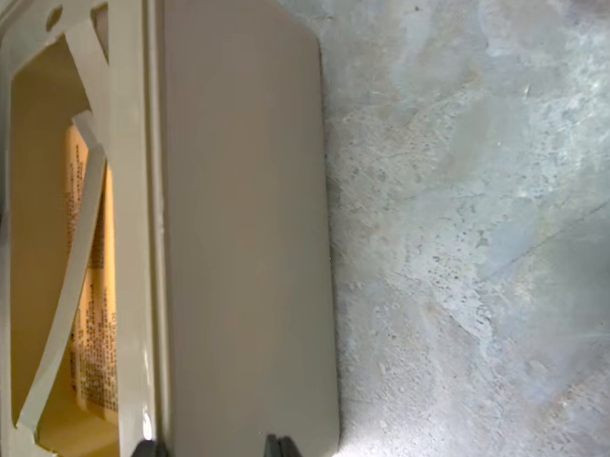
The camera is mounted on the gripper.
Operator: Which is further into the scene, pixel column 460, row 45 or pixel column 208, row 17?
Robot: My answer is pixel column 460, row 45.
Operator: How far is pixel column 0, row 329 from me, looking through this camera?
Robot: Maybe 148 millimeters.
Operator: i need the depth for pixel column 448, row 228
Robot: 155 millimeters.
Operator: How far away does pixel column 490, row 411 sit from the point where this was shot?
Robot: It's 150 millimeters away.
